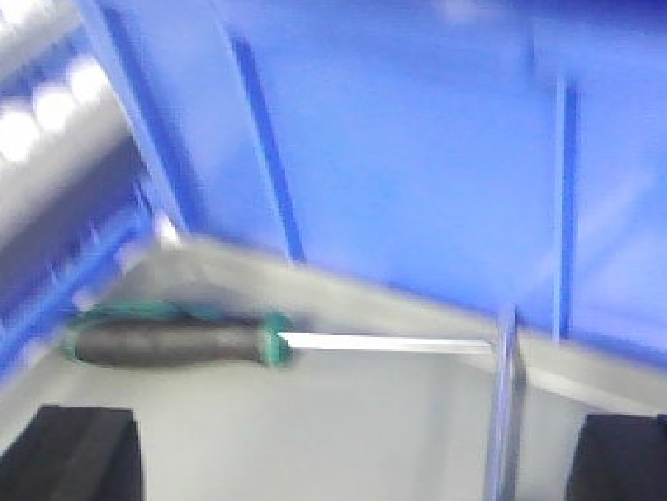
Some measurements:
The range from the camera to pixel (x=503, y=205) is 337 mm.
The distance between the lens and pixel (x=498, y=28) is 273 mm.
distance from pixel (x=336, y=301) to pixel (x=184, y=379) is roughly 80 mm
